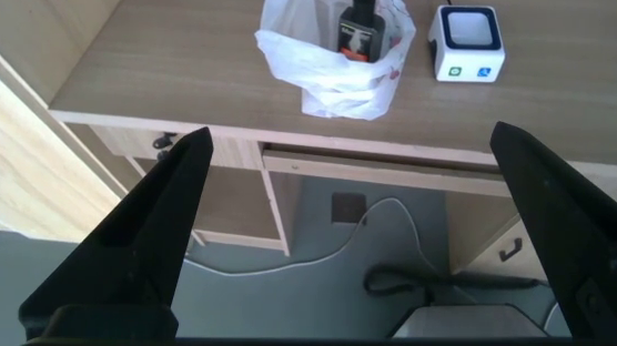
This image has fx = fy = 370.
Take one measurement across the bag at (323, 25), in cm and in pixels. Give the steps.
True span ≈ 22.0 cm
Edges: (263, 9), (408, 49)
Span in pixels = √((408 - 263)² + (49 - 9)²) = 150 px
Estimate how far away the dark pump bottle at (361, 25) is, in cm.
53.8
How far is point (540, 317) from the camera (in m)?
1.062
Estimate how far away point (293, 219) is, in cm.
115.0
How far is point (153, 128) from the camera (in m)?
0.565
